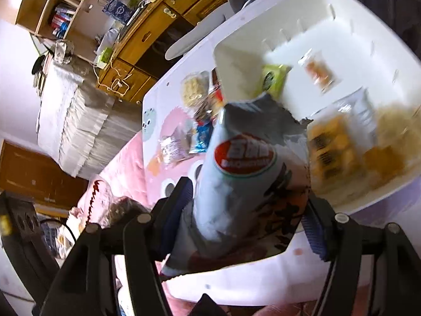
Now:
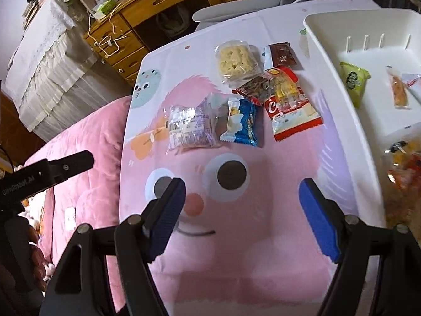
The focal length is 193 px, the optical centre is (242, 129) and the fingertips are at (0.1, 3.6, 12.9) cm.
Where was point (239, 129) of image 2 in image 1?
[197, 144]
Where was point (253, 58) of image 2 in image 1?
[205, 83]
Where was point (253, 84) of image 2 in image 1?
[201, 110]
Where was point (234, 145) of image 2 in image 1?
[200, 154]
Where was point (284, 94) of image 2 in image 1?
[216, 112]
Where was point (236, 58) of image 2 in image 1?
[190, 91]
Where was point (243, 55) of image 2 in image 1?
[195, 86]
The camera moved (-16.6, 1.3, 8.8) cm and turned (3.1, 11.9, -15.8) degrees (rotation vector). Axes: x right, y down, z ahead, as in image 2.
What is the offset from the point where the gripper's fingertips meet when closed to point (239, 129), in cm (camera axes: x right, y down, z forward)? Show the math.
Same point in image 1: (197, 144)
Lens distortion: small
Corrected for the turn = (197, 144) rotated by (-3.1, -11.9, 15.8) degrees = (148, 136)
Shift in x = 148 - 239 = -91 px
Pixels from centre = 148 - 242 = -94 px
Depth = (focal length * move right - pixels from centre * move ahead) / shift = (193 * (-16.6) - (-94) * 8.8) / (-91) = (-3203.8 - (-827.2)) / (-91) = -2376.6 / (-91) = 26.1 cm
Right of the camera = (x - centre x) * depth / focal length = (239 - 242) * 26.1 / 193 = -0.4 cm
Down from the camera = (y - centre y) * depth / focal length = (129 - 129) * 26.1 / 193 = 0.0 cm
Offset = (right, down, depth) - fingertips = (-0.4, 0.0, 26.1) - (0.1, 3.6, 12.9) = (-0.5, -3.6, 13.2) cm
Between the fingers? no
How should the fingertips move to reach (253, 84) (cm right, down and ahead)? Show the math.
Same point in image 1: (201, 110)
Lens distortion: small
Corrected for the turn = (201, 110) rotated by (-3.1, -11.9, 15.8) degrees = (163, 103)
Shift in x = 163 - 253 = -90 px
Pixels from centre = 163 - 242 = -79 px
Depth = (focal length * move right - pixels from centre * move ahead) / shift = (193 * (-16.6) - (-79) * 8.8) / (-90) = (-3203.8 - (-695.2)) / (-90) = -2508.6 / (-90) = 27.9 cm
Right of the camera = (x - centre x) * depth / focal length = (253 - 242) * 27.9 / 193 = 1.6 cm
Down from the camera = (y - centre y) * depth / focal length = (84 - 129) * 27.9 / 193 = -6.5 cm
Offset = (right, down, depth) - fingertips = (1.6, -6.5, 27.9) - (0.1, 3.6, 12.9) = (1.5, -10.1, 15.0) cm
Between the fingers? no
